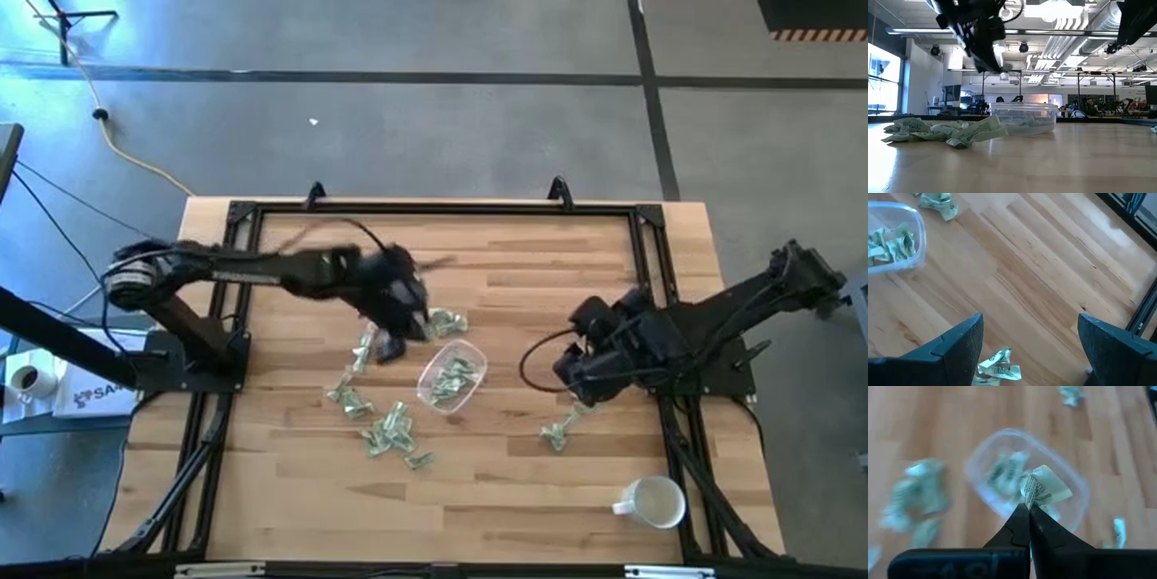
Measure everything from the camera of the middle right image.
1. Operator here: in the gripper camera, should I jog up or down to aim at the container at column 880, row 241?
Up.
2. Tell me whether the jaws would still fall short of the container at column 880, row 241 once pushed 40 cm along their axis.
No.
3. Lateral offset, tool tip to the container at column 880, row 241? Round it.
23 cm to the left.
